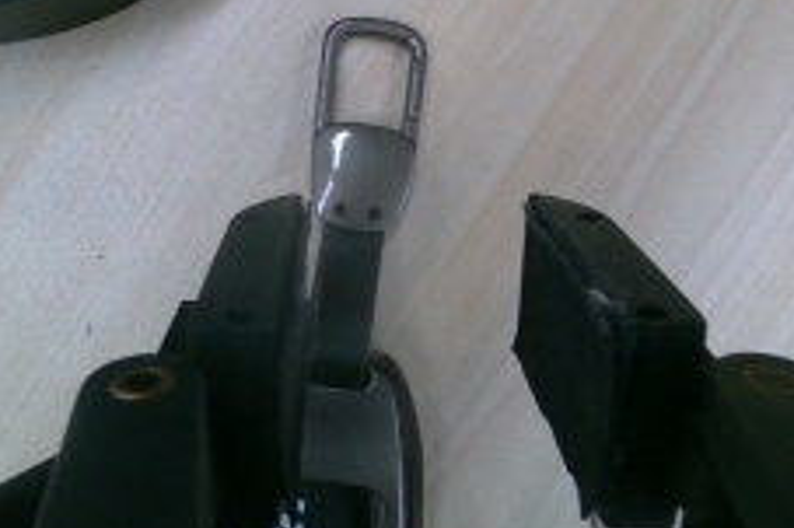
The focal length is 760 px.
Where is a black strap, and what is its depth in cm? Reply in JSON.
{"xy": [351, 253], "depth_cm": 14.9}
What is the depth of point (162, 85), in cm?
15.4
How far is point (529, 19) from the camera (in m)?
0.159
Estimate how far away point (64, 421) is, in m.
0.156
